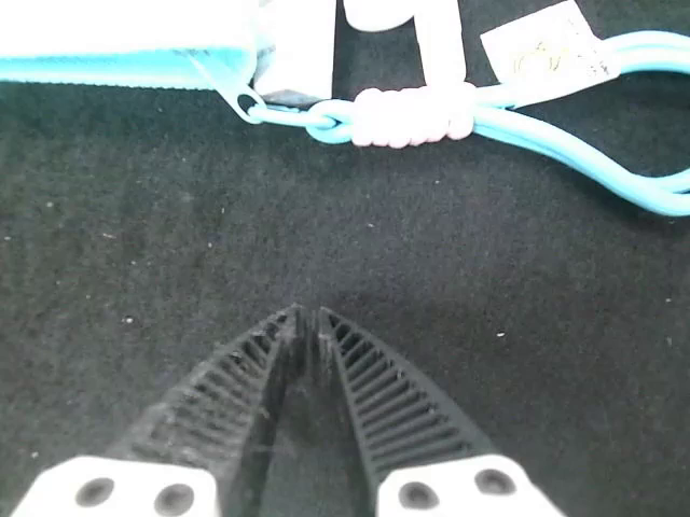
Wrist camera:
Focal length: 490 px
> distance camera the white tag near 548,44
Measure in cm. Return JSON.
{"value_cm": 14.3}
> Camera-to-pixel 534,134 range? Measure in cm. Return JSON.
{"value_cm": 13.6}
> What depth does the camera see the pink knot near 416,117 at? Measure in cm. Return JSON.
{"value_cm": 13.6}
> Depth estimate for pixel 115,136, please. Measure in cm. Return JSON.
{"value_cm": 14.3}
